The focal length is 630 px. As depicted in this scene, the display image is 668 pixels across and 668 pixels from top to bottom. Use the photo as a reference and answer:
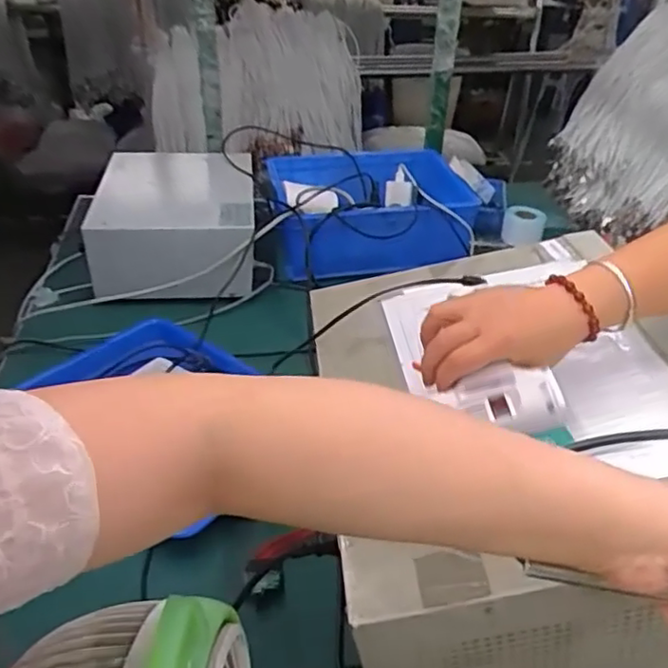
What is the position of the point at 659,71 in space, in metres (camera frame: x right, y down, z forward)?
(0.657, -0.528, 1.279)

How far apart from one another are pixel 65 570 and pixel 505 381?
336mm

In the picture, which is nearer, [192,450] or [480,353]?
[192,450]

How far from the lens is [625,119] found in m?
1.295

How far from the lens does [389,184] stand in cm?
116.2

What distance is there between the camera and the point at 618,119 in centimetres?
131.1

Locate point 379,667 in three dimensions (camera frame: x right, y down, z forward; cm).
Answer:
(3.1, 23.2, 44.1)

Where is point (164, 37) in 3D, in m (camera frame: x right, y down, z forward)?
(-0.433, -0.757, 1.621)

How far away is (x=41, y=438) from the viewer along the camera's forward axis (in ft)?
0.797

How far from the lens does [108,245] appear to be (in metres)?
0.947

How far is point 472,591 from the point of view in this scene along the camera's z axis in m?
0.410

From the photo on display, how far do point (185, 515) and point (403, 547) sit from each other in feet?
0.674

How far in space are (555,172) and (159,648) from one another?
1379mm

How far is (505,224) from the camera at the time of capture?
1.233m

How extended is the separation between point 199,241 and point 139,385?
69.3 centimetres

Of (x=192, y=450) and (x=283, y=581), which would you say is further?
(x=283, y=581)

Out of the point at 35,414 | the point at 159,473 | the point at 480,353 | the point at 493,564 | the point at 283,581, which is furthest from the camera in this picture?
the point at 283,581

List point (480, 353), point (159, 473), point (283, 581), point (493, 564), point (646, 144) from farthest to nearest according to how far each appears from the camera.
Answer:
point (646, 144) → point (283, 581) → point (480, 353) → point (493, 564) → point (159, 473)

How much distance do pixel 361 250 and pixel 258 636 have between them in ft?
2.011

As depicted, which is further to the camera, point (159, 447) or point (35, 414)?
point (159, 447)

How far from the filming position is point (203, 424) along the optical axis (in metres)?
0.277

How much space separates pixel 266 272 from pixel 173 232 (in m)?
0.181

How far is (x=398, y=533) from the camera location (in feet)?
0.985
